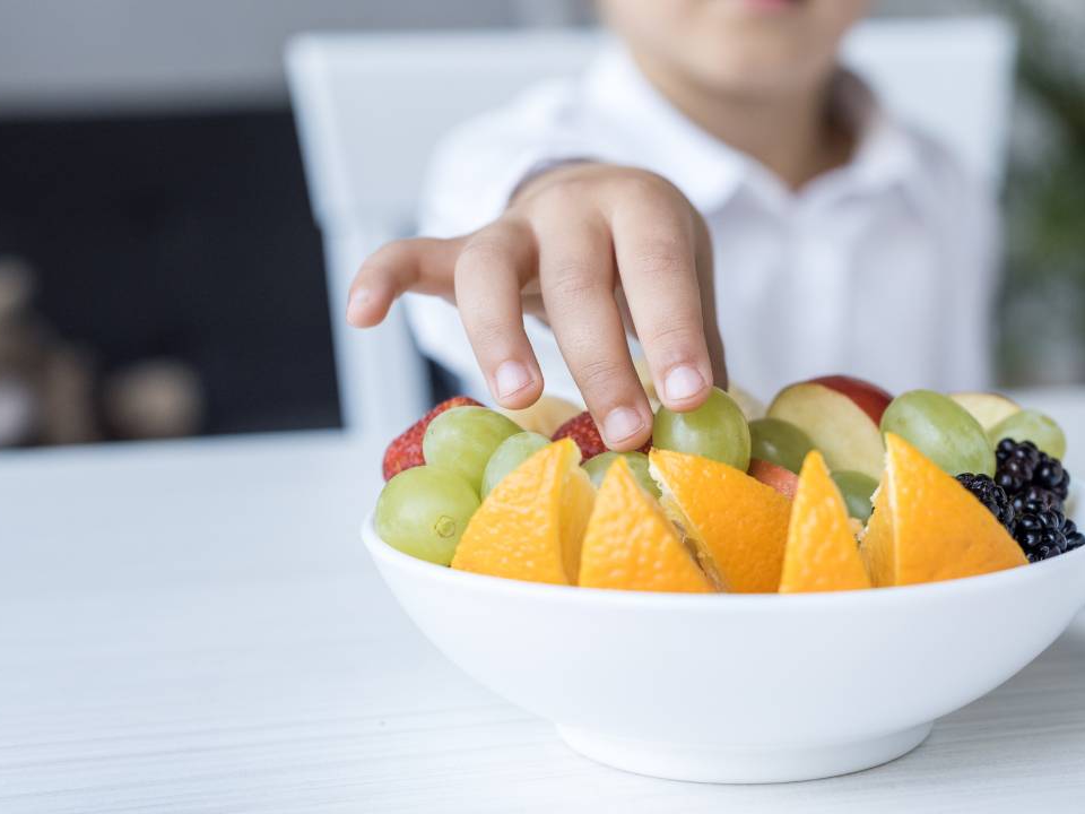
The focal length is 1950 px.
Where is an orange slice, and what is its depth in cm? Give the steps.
Location: (932, 526)
Edges: (879, 490), (1003, 570)
Size in pixels = √((1003 − 879)² + (570 − 490)²) = 148 px
Actual size ≈ 3.5 cm
Distance from the camera = focal length × actual size ÷ size in pixels = 1950 × 3.5 ÷ 148 = 46.1 cm
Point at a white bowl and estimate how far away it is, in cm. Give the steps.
Location: (752, 658)
Edges: (456, 664), (1064, 629)
Size in pixels = √((1064 − 456)² + (664 − 629)²) = 609 px
Actual size ≈ 14.3 cm
Distance from the camera = focal length × actual size ÷ size in pixels = 1950 × 14.3 ÷ 609 = 45.8 cm
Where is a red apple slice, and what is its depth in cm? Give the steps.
Location: (838, 421)
Edges: (788, 387), (886, 451)
Size in pixels = √((886 − 788)² + (451 − 387)²) = 117 px
Actual size ≈ 3.4 cm
Distance from the camera = focal length × actual size ÷ size in pixels = 1950 × 3.4 ÷ 117 = 56.7 cm
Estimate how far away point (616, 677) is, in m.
0.46
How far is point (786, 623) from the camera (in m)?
0.44
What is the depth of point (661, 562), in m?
0.46
